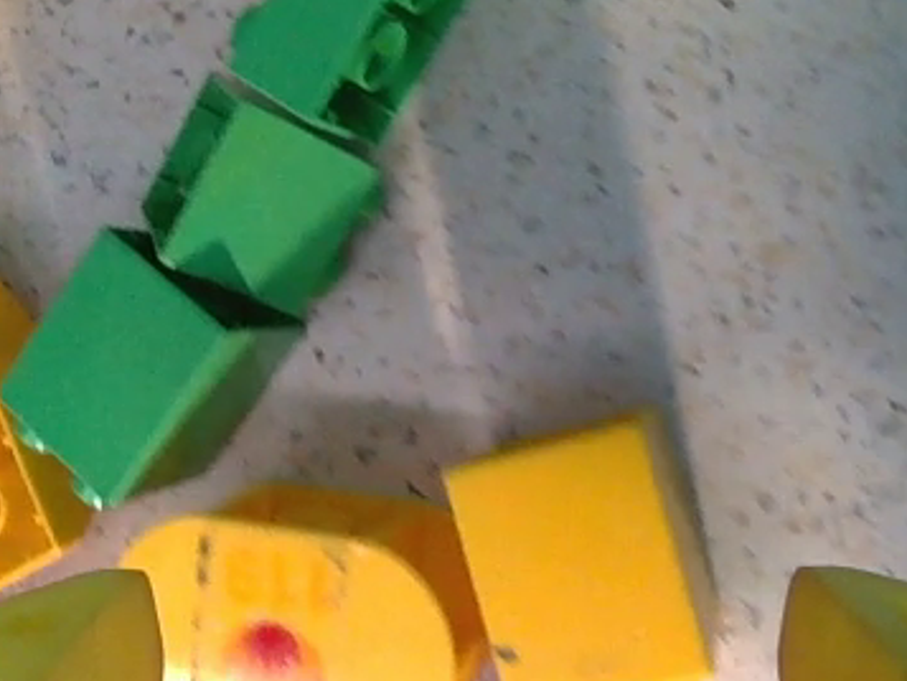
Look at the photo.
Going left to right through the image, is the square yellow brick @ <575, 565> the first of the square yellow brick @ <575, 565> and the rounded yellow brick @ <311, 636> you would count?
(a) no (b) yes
a
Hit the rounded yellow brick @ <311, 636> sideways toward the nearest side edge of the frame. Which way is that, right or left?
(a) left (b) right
a
